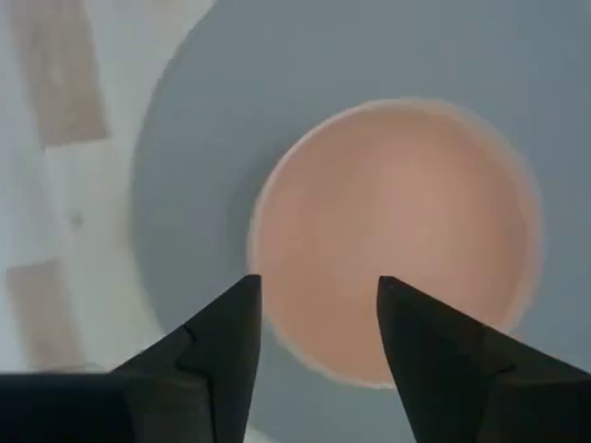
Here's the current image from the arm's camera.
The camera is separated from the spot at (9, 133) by 0.26 meters.
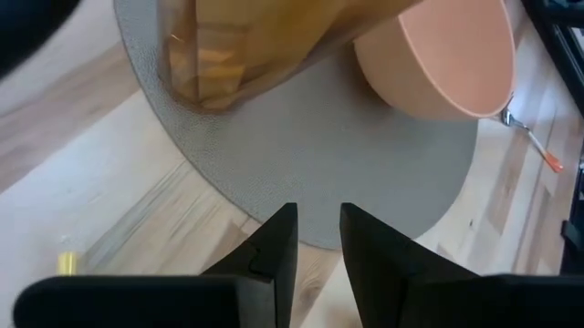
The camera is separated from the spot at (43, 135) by 0.14 meters.
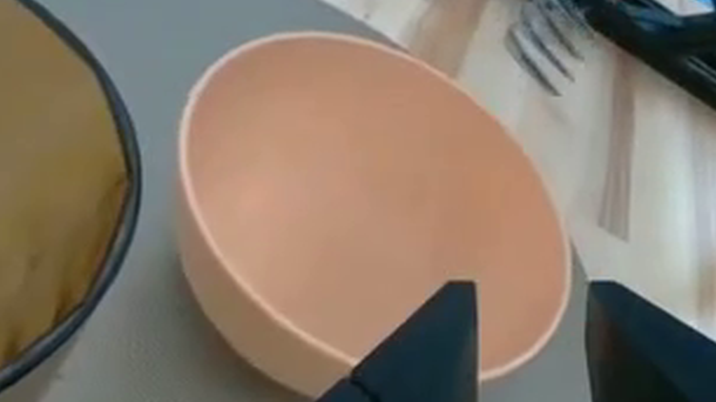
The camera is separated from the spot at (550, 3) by 0.56 meters.
